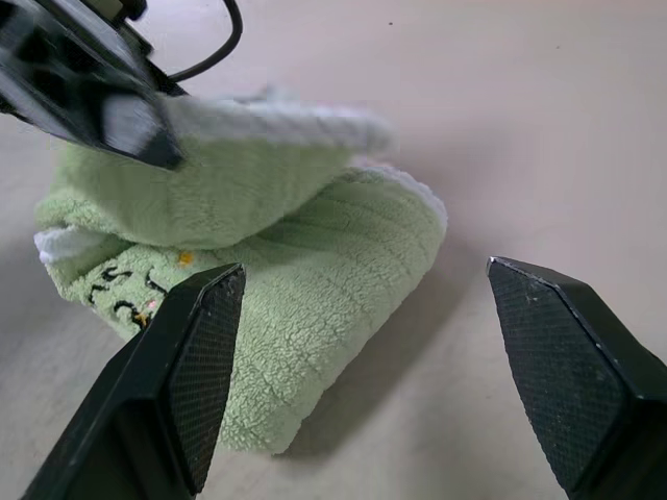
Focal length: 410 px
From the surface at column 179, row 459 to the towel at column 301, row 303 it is 81 millimeters.
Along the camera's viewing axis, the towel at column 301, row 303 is 142 millimeters out.
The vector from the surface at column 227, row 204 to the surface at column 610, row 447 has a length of 118 millimeters.
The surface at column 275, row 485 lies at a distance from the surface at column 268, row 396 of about 37 millimeters.
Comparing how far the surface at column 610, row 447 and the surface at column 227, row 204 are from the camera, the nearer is the surface at column 610, row 447.
